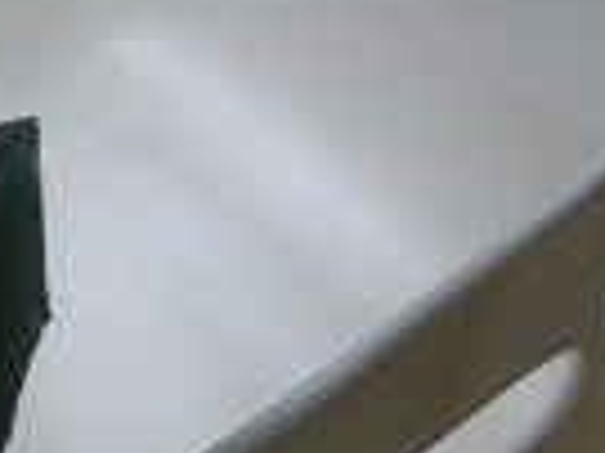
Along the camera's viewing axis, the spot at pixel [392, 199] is 293 mm out.
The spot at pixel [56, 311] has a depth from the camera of 292 mm.
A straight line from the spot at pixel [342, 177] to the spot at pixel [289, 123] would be 29 mm long.
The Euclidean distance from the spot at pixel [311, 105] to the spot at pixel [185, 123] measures 49 mm.
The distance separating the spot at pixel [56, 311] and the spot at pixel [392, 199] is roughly 106 mm.
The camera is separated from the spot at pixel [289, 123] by 318 mm.
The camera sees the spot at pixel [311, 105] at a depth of 310 mm.
